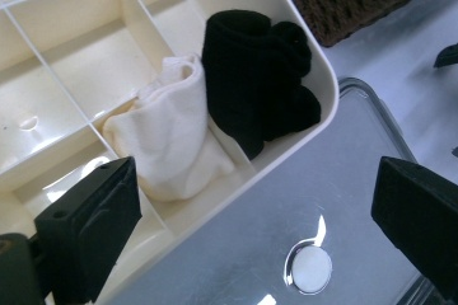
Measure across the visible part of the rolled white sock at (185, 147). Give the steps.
Physical size: about 6.3 cm
Edges: (145, 87), (209, 182)
Apparent size = sqrt((209 - 145)^2 + (182 - 87)^2) = 115 px
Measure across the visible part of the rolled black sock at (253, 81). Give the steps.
Physical size: about 5.1 cm
Edges: (206, 90), (307, 73)
Apparent size = sqrt((307 - 206)^2 + (90 - 73)^2) = 102 px
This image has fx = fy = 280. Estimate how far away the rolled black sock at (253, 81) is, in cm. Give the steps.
Distance = focal length * physical size / apparent size = 280 * 5.1 / 102 = 14.0 cm
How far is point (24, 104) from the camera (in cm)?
16.4
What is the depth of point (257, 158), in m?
0.157
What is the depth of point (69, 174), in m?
0.168
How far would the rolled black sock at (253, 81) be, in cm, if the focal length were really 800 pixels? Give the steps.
Distance = focal length * physical size / apparent size = 800 * 5.1 / 102 = 40.0 cm
